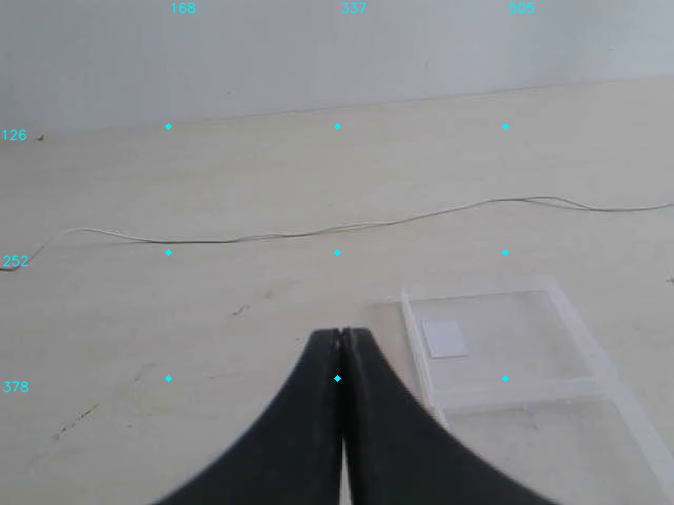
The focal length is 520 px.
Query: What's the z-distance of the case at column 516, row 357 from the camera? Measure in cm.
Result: 33.5 cm
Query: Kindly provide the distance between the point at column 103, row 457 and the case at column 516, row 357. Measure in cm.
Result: 25.3 cm
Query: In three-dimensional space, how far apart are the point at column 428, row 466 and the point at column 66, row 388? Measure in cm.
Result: 32.9 cm
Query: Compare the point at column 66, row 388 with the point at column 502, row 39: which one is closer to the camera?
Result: the point at column 66, row 388
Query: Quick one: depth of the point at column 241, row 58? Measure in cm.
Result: 61.5 cm
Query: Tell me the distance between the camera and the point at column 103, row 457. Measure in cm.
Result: 29.2 cm
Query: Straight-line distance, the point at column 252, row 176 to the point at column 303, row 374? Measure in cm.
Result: 46.0 cm
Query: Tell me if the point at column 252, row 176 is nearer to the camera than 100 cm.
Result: yep
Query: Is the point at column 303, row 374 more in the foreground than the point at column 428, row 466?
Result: nope
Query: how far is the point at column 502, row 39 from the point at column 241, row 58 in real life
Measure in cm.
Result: 32.3 cm
